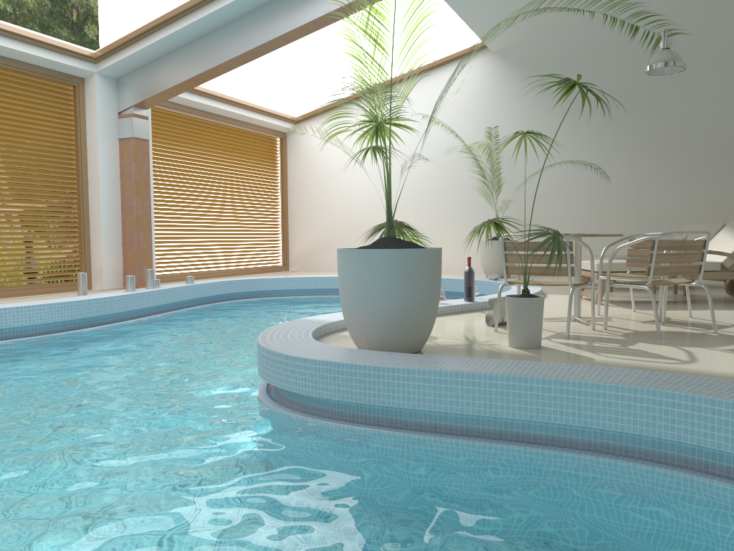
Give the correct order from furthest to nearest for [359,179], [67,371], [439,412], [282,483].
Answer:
[359,179] → [67,371] → [439,412] → [282,483]

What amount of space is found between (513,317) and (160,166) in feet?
27.1

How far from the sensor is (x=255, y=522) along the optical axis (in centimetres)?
218

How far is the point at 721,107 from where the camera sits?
10361mm

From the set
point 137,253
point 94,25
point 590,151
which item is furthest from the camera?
point 94,25

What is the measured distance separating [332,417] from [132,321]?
492 centimetres

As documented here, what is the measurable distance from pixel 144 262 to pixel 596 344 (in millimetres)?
7099

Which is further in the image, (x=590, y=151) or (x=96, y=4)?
(x=96, y=4)

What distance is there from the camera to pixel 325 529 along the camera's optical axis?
6.94ft

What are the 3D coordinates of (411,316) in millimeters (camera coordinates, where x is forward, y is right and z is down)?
(3735, 259, 242)

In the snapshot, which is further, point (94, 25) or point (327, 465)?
point (94, 25)

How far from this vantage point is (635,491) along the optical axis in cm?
240

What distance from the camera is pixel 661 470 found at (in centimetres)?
262

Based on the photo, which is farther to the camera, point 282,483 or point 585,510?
point 282,483

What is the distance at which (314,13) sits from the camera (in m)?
7.82

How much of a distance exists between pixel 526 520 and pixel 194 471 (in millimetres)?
1363

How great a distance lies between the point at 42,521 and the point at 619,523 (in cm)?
197

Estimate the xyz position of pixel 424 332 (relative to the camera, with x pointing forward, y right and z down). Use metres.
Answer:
(3.84, 0.35, 0.34)

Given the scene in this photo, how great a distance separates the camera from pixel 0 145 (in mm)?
8117

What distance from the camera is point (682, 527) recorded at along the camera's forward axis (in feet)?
6.90

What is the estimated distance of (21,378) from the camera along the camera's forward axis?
4.51 metres

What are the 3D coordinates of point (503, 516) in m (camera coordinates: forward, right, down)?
(2.20, 0.47, 0.83)

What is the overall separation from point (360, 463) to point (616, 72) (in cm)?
1027
